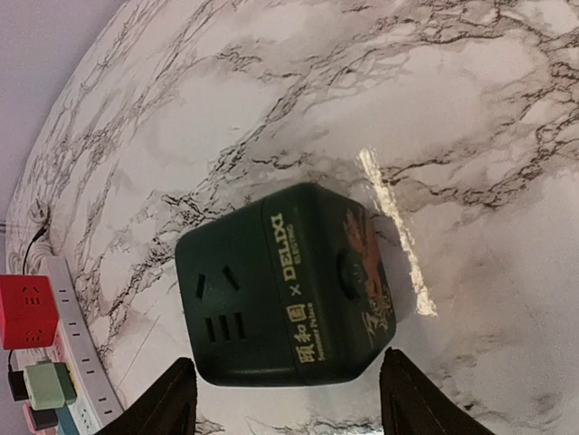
Q1. Say the depth of the white power strip. I need it in centimeters.
A1. Approx. 20.5 cm.

Q2. What is the two-direction offset between the gripper axis and the white power strip in centimeters?
A2. Left 16.5 cm, down 15.5 cm.

Q3. Sideways adjustment for the red cube adapter in centimeters?
A3. Left 24.2 cm.

